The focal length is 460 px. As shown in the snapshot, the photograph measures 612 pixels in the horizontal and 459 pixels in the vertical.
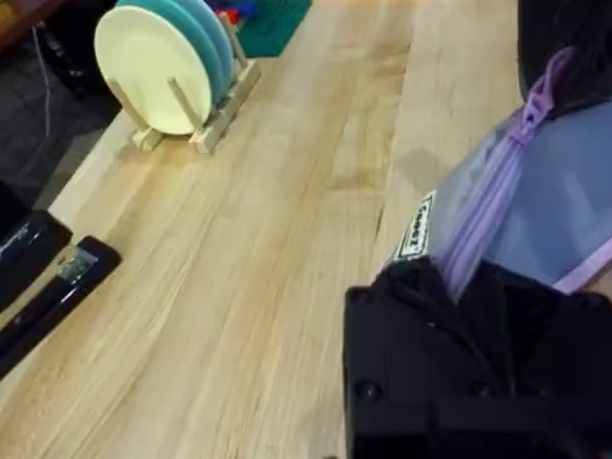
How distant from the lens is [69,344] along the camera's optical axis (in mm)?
339

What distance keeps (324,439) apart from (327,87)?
32.8 centimetres

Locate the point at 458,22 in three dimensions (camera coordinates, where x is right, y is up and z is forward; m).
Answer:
(0.157, 0.213, 0.470)

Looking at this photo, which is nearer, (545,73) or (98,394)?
(545,73)

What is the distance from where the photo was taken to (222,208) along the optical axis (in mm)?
386

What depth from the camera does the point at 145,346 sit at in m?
0.319

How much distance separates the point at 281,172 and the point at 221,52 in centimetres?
12.4

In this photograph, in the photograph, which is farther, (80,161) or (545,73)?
(80,161)

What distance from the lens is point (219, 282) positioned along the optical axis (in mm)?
337

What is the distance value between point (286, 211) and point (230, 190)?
0.203ft

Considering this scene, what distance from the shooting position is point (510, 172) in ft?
0.643

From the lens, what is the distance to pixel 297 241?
341 millimetres

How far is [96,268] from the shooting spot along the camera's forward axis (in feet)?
1.202

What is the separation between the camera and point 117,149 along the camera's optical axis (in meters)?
0.486

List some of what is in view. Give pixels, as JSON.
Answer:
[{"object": "white label", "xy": [415, 230]}]

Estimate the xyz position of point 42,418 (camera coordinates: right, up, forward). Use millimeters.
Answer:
(-167, -120, 306)

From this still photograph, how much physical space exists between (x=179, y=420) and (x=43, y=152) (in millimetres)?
2239

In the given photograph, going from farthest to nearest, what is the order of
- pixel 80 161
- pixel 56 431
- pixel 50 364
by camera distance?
pixel 80 161, pixel 50 364, pixel 56 431
